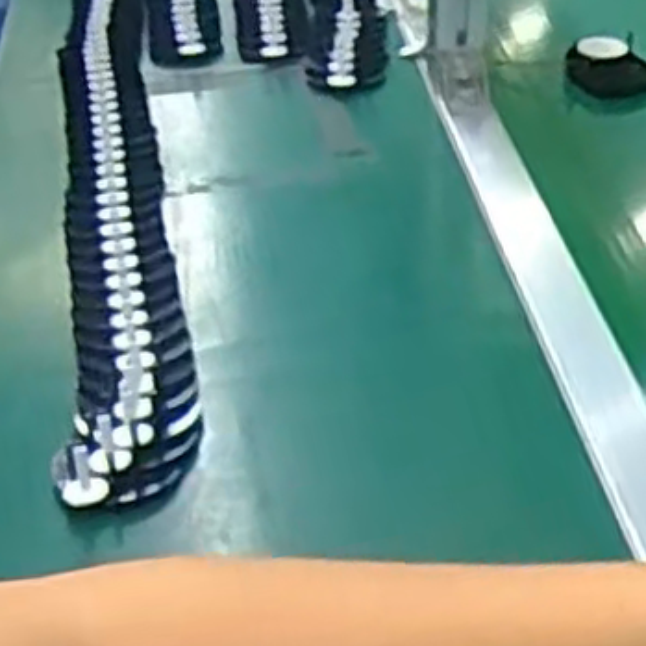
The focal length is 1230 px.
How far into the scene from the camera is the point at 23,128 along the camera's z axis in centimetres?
121.3

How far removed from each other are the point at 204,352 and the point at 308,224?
0.14m

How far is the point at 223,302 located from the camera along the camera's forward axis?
75.1 centimetres

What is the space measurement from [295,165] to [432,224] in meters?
0.14

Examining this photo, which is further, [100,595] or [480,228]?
[480,228]

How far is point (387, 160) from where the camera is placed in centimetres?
87.7

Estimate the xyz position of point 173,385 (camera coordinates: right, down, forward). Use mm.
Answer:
(-79, 33, 655)

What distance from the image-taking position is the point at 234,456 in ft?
2.07

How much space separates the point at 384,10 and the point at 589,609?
0.75 metres

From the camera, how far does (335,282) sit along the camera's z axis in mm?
754

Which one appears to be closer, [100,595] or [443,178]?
[100,595]

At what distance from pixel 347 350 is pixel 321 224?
13.0 centimetres

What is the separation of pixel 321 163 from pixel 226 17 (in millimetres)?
263

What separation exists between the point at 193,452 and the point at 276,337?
0.11m

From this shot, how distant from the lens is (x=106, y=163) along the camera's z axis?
2.887ft

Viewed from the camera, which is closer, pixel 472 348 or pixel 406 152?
pixel 472 348

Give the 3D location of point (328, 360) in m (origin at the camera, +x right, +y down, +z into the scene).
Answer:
(0.003, 0.021, 0.707)

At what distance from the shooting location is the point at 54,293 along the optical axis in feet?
4.07

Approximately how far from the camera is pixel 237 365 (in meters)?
0.70

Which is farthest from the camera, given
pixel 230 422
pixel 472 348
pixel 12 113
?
pixel 12 113

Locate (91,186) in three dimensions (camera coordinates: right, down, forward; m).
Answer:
(-0.160, -0.095, 0.853)

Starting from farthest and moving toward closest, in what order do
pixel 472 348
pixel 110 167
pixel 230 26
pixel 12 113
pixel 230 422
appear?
pixel 12 113 → pixel 230 26 → pixel 110 167 → pixel 472 348 → pixel 230 422

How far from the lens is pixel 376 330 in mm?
727
